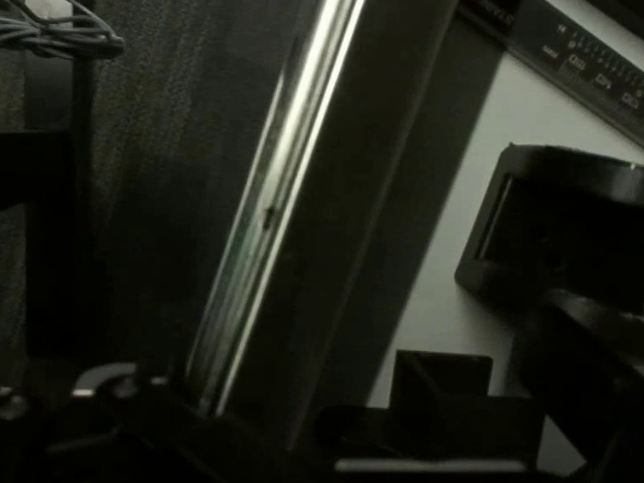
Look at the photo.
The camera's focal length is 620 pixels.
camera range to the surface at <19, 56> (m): 0.866
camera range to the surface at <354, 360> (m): 0.204
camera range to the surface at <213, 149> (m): 0.965
